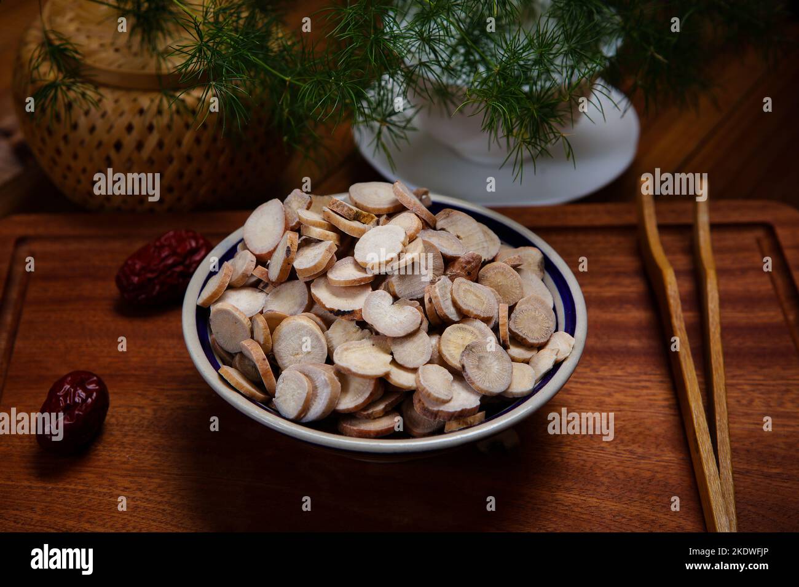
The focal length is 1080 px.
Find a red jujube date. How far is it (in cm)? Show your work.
Position in the image: (162, 268)
Opposite edges: (122, 296), (204, 237)
Size in the image = sqrt((204 - 122)**2 + (296 - 237)**2) = 101 px
Real size ~ 4.3 cm
Depth = focal length * real size / size in the image = 1080 * 4.3 / 101 = 46.0 cm
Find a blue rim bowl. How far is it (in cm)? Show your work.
Position in the image: (428, 443)
Opposite edges: (198, 369), (585, 328)
Size in the image = sqrt((585 - 198)**2 + (369 - 328)**2) = 389 px
Real size ~ 13.9 cm
Depth = focal length * real size / size in the image = 1080 * 13.9 / 389 = 38.6 cm
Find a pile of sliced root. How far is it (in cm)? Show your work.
Position in the image: (380, 312)
Opposite edges: (200, 293), (571, 338)
Size in the image = sqrt((571 - 200)**2 + (338 - 293)**2) = 374 px
Real size ~ 13.5 cm
Depth = focal length * real size / size in the image = 1080 * 13.5 / 374 = 39.0 cm
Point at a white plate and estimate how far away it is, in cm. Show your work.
Position in the image: (537, 187)
Opposite edges: (372, 165), (635, 151)
Size in the image = sqrt((635 - 372)**2 + (165 - 151)**2) = 263 px
Real size ~ 13.3 cm
Depth = focal length * real size / size in the image = 1080 * 13.3 / 263 = 54.6 cm
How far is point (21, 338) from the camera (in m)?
0.46
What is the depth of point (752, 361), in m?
0.45
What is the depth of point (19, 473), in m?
0.41
